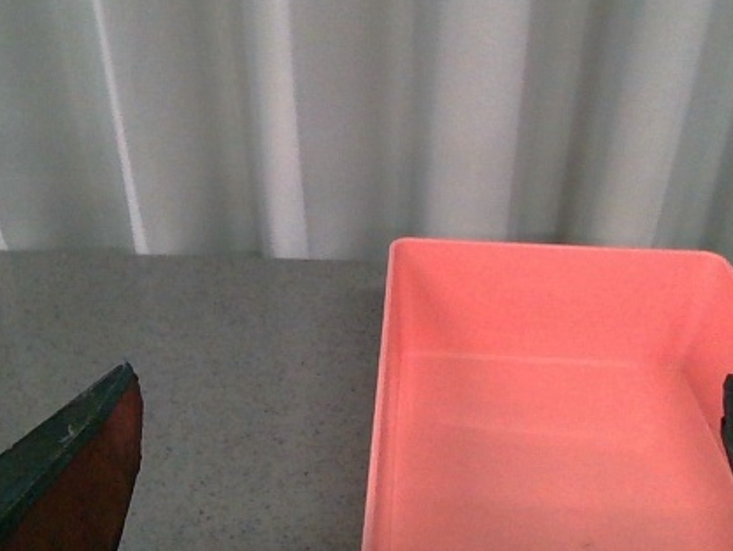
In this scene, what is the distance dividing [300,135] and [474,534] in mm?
363

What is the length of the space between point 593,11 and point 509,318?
0.891 feet

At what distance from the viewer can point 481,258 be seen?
526 mm

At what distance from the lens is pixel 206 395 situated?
0.531m

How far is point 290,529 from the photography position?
435mm

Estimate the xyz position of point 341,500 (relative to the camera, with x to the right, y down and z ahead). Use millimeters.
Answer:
(-16, 142, 452)

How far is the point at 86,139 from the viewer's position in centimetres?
65.8

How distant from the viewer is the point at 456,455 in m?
0.480

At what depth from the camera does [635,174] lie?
63.5cm

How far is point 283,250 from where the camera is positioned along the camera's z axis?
69.9 cm

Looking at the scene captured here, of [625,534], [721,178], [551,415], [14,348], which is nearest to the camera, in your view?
[625,534]

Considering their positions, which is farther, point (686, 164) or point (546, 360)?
point (686, 164)

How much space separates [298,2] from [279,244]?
9.40 inches

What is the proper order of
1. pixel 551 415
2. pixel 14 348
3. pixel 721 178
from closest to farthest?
pixel 551 415
pixel 14 348
pixel 721 178

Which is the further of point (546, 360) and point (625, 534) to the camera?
point (546, 360)

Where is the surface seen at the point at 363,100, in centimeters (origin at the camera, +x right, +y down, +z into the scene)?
(-0.2, -15.7, 61.8)

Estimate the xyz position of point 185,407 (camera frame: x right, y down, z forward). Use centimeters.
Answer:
(-13.4, 9.7, 52.0)

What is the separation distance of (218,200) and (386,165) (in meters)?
0.174

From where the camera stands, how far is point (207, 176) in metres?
0.678

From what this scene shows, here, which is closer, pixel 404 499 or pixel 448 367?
pixel 404 499

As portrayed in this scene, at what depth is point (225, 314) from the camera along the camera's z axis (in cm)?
61.6

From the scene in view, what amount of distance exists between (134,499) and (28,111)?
388 millimetres

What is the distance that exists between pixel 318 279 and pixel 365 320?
79 millimetres
